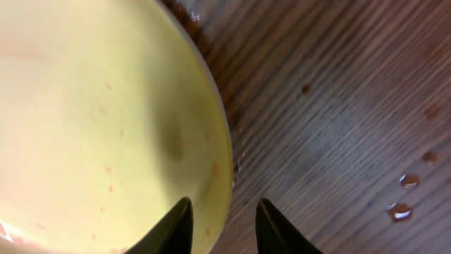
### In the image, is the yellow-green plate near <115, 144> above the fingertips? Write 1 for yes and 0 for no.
1

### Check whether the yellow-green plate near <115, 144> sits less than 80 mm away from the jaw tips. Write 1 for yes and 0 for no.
1

